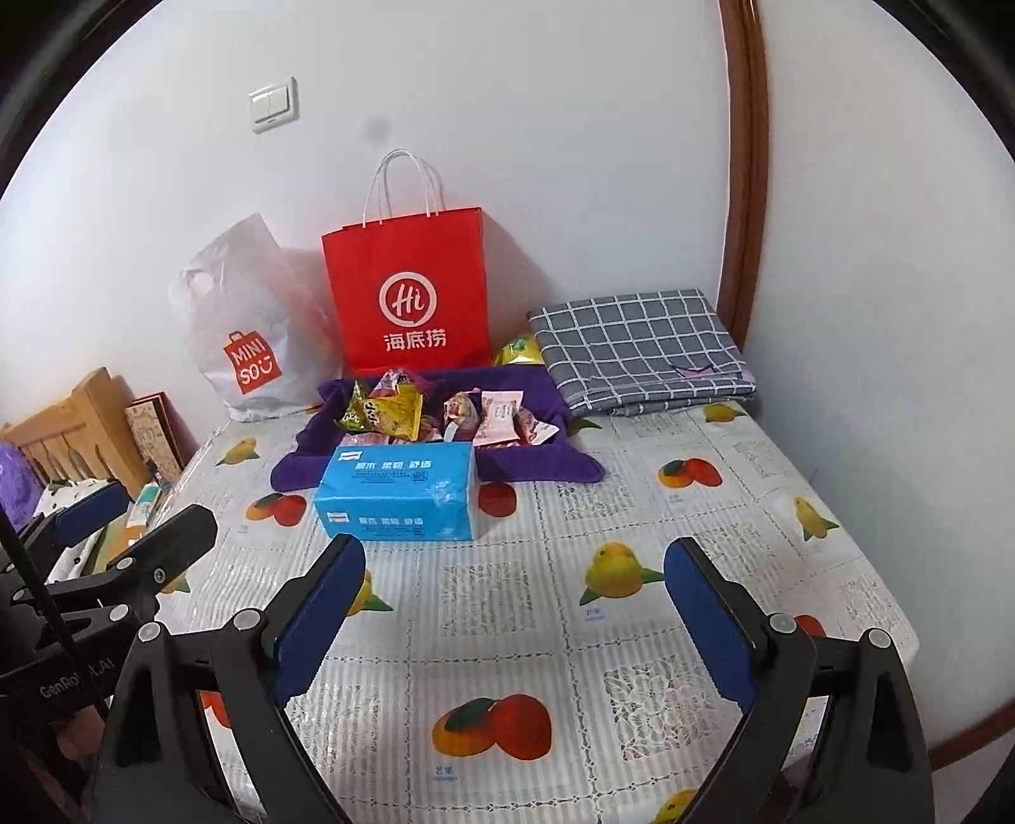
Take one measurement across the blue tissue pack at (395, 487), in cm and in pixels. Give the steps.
Physical span ≈ 9.6 cm
Edges: (395, 445), (395, 540)
Apparent span = 540 − 445 = 95 px
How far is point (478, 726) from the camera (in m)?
0.216
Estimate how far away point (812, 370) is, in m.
0.492
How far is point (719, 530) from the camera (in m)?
0.351
